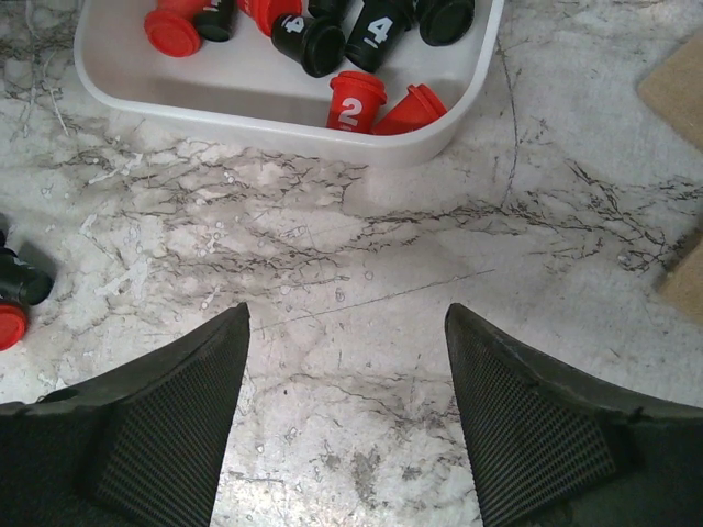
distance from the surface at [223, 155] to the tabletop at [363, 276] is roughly 0.132 m
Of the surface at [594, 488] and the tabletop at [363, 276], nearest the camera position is the surface at [594, 488].
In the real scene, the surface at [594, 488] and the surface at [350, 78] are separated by 0.238 m, point to point.
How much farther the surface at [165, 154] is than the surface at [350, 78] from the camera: 0.060 m.
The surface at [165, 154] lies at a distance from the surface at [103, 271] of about 0.095 m.
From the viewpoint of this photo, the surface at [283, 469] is 0.261 m away.
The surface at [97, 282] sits 0.304 m from the camera.
